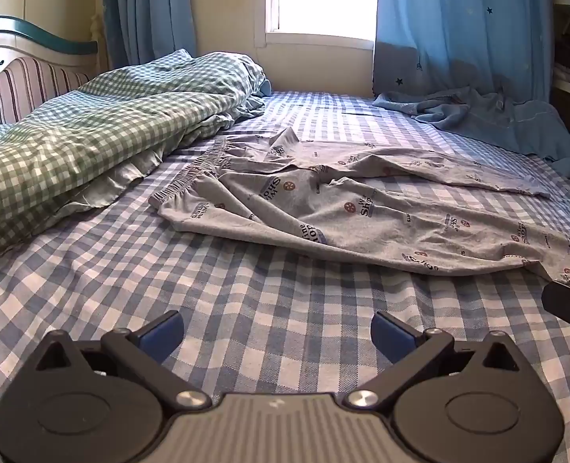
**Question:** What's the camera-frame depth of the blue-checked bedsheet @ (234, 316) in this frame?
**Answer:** Close to 0.237 meters.

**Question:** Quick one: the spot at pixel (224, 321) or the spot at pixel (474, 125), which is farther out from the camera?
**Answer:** The farther one is the spot at pixel (474, 125).

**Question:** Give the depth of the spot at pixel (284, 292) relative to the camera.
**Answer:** 0.273 meters from the camera.

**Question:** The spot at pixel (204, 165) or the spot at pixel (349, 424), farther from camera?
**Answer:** Farther: the spot at pixel (204, 165)

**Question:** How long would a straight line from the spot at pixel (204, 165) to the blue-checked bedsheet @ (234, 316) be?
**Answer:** The distance is about 0.333 meters.

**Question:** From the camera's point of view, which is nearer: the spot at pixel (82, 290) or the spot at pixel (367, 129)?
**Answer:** The spot at pixel (82, 290) is in front.

